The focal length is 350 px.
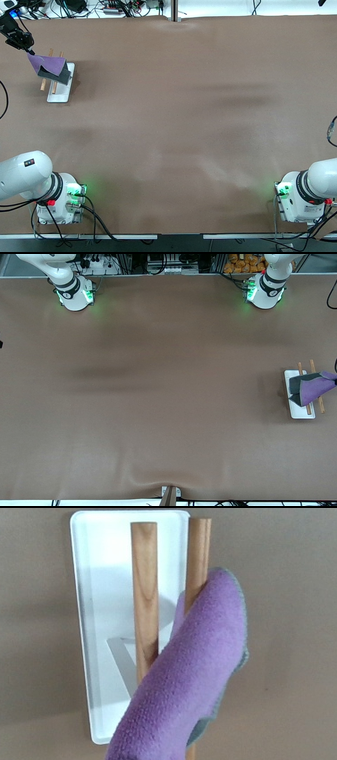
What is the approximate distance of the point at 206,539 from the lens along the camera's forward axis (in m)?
0.229

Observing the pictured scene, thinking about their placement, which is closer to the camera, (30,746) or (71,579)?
(71,579)

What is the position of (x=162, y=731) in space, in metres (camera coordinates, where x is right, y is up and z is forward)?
(-0.003, -0.047, 0.164)

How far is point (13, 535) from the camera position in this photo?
11.43 inches

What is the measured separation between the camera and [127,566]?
1.059 ft

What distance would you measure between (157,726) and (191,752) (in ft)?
0.478

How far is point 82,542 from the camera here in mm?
304

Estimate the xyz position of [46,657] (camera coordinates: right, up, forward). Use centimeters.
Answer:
(-11.9, -2.3, 33.4)

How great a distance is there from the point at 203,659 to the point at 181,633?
0.022 m

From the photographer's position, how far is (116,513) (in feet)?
0.990

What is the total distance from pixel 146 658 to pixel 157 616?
0.028 metres

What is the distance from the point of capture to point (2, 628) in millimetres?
314

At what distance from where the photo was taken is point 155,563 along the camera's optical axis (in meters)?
0.201

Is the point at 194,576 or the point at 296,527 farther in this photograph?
the point at 296,527

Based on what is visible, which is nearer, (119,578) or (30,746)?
(119,578)

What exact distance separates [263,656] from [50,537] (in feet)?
0.857

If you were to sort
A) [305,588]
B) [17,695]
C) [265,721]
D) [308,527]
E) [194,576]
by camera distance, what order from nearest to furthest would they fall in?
[194,576], [17,695], [308,527], [305,588], [265,721]

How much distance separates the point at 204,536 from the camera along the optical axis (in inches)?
8.95

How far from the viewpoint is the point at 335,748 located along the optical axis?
19.91 inches

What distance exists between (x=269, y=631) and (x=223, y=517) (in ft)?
0.452

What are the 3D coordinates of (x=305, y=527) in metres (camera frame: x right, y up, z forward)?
(0.138, 0.107, 0.362)

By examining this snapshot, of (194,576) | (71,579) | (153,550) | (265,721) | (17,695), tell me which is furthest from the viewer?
(265,721)

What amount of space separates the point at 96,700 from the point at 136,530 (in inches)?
8.67
